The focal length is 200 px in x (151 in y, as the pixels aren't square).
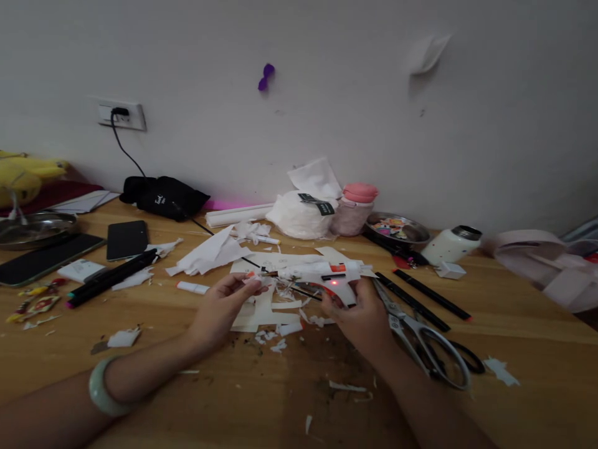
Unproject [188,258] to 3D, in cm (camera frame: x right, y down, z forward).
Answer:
(-21.1, 8.7, 35.7)

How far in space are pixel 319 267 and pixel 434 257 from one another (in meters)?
0.399

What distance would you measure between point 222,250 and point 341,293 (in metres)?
0.248

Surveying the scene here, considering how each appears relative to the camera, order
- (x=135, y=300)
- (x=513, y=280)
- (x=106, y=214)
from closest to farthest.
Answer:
(x=135, y=300) → (x=106, y=214) → (x=513, y=280)

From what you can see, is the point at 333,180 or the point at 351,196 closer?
the point at 351,196

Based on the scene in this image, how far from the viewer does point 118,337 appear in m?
0.234

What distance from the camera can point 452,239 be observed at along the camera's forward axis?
0.485 metres

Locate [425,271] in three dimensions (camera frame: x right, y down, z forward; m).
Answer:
(0.293, 0.147, 0.501)

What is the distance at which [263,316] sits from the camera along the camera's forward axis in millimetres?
304

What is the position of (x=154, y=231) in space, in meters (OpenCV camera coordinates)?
(-0.341, 0.023, 0.431)

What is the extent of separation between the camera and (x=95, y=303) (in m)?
0.270

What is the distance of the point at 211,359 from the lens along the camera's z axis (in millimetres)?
239

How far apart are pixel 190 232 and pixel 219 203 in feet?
0.527

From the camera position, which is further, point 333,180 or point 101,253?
point 333,180

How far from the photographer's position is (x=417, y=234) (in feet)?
2.041

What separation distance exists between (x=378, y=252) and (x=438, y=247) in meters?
0.128

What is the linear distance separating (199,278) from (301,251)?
22.9 centimetres

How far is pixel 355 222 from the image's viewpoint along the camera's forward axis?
535 mm

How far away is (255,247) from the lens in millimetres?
463

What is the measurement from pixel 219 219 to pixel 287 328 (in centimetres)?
35.1

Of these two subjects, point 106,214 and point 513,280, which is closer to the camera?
point 106,214

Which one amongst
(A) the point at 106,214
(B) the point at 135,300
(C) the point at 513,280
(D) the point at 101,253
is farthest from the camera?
(C) the point at 513,280

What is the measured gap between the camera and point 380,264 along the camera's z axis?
0.496 m
